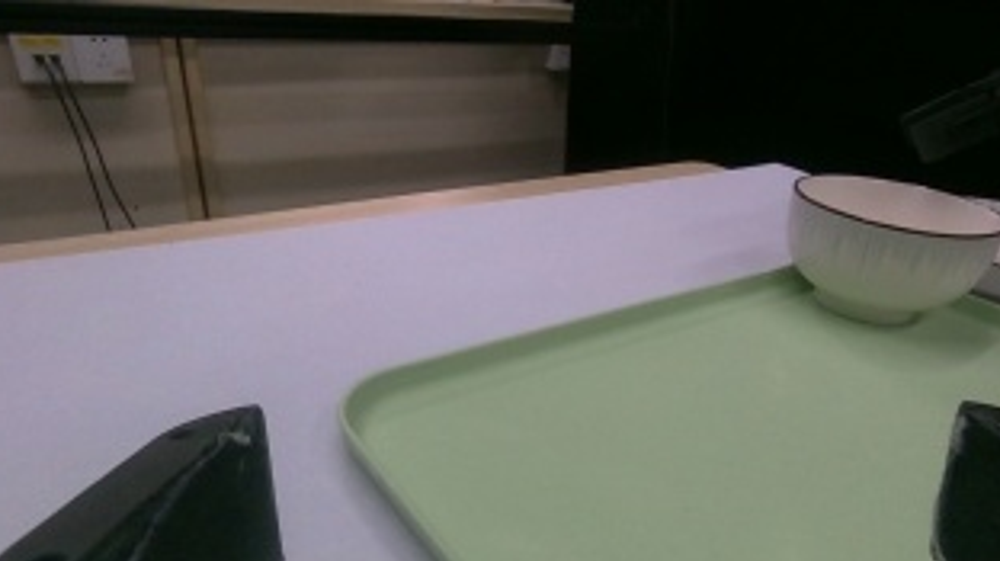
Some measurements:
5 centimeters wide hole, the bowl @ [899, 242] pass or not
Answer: Nope.
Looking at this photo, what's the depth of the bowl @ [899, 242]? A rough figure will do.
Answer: Approx. 0.35 meters.
